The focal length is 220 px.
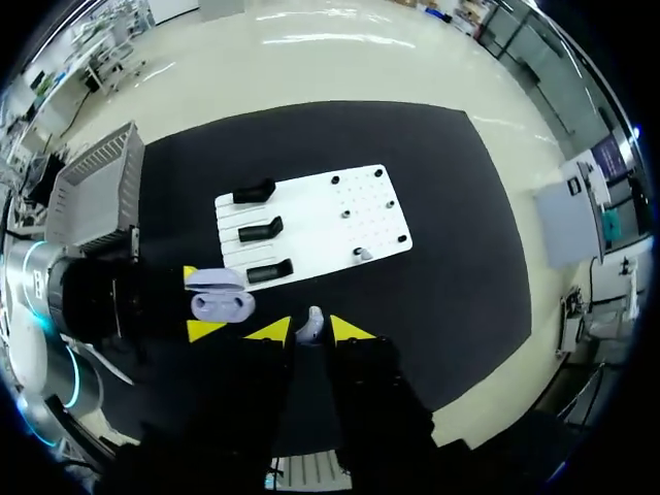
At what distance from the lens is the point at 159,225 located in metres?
0.309

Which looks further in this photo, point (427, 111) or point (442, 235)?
point (427, 111)

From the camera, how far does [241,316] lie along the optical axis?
153 mm

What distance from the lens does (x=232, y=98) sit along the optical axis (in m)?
0.385

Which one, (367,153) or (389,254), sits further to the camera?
(367,153)

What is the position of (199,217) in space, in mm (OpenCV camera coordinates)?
(-194, -39, 320)

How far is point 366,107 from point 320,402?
571 millimetres

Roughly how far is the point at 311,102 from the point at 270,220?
27.6cm

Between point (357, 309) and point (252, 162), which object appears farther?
point (252, 162)

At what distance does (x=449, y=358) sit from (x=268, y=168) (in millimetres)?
472

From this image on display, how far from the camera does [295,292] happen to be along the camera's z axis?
1.019ft

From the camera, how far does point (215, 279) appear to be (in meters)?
0.146

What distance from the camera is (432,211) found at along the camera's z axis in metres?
0.362

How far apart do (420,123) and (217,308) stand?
20.59 inches

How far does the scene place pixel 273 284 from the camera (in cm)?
30.8

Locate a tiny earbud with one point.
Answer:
(310, 323)

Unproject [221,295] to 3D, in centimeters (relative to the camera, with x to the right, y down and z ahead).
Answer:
(-7.5, 4.2, 15.4)

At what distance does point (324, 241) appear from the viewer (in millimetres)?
326
